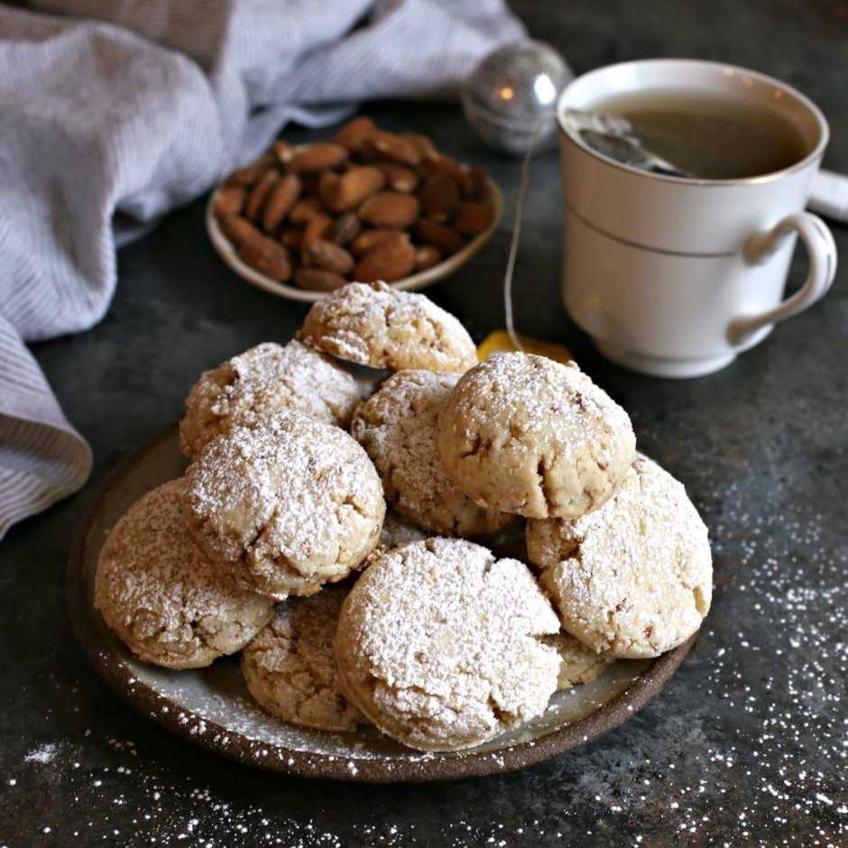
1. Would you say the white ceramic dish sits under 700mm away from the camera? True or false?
true
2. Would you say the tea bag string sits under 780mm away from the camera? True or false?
true
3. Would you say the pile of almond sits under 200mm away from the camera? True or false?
false
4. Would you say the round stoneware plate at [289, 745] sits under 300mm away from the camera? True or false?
false
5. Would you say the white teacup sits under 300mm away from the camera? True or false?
false
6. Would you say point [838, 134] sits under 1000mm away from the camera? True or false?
true
